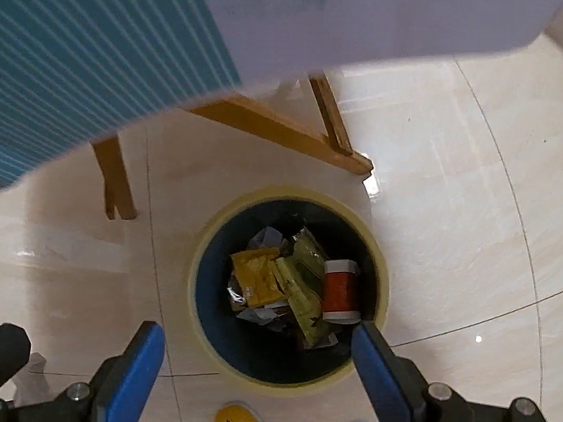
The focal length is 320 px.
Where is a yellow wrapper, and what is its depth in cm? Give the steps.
Pixel: (252, 266)
Opposite edges: (254, 249), (264, 304)
Size in the image = √((264 − 254)² + (304 − 249)²) = 56 px
Actual size ≈ 7.6 cm
Depth = focal length × actual size ÷ size in the image = 320 × 7.6 ÷ 56 = 43.4 cm
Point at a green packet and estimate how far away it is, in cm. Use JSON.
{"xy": [305, 302], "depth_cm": 42.7}
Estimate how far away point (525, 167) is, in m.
0.492
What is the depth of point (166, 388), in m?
0.620
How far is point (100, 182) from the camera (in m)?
0.736
